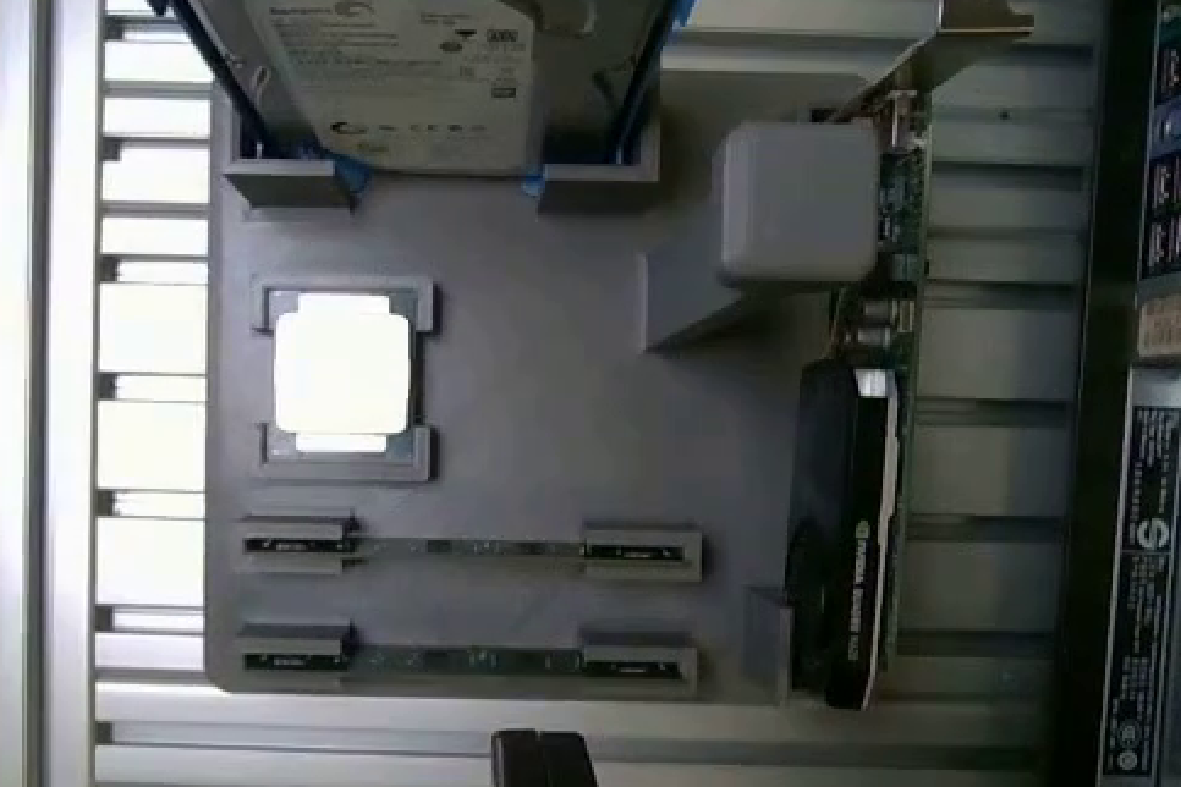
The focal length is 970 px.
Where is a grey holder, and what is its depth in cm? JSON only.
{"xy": [492, 441], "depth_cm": 31.5}
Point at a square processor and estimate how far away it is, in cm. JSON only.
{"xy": [348, 367], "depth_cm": 30.2}
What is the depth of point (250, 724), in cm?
32.9
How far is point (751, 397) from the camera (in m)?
0.313
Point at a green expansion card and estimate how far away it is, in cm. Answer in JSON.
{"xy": [876, 358], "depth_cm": 24.8}
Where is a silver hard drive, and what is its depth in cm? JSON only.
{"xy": [421, 25], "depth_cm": 20.6}
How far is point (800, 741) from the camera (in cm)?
32.6
